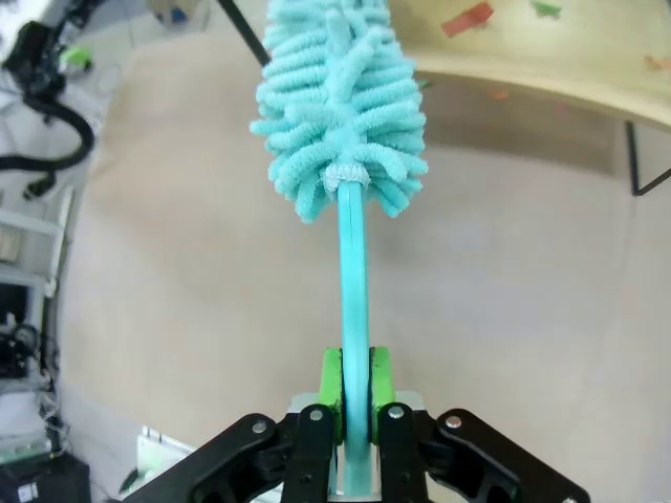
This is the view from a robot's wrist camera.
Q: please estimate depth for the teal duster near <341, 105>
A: 137 mm
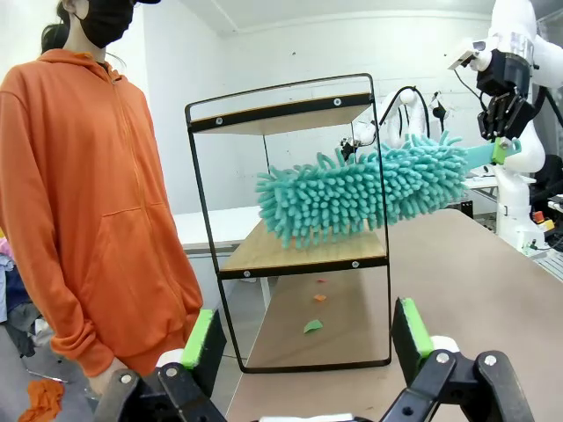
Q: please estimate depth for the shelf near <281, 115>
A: 324 mm
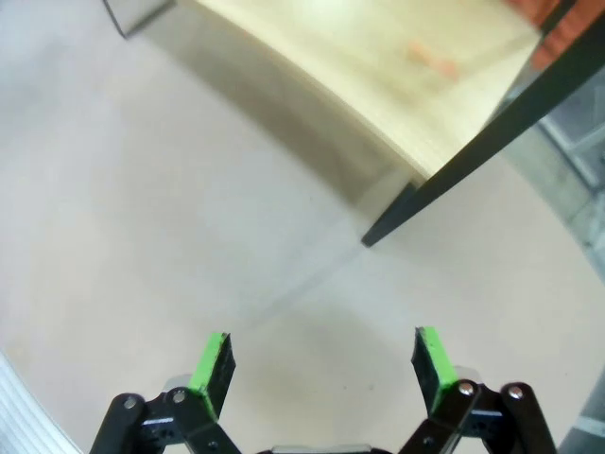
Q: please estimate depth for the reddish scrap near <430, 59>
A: 176 mm
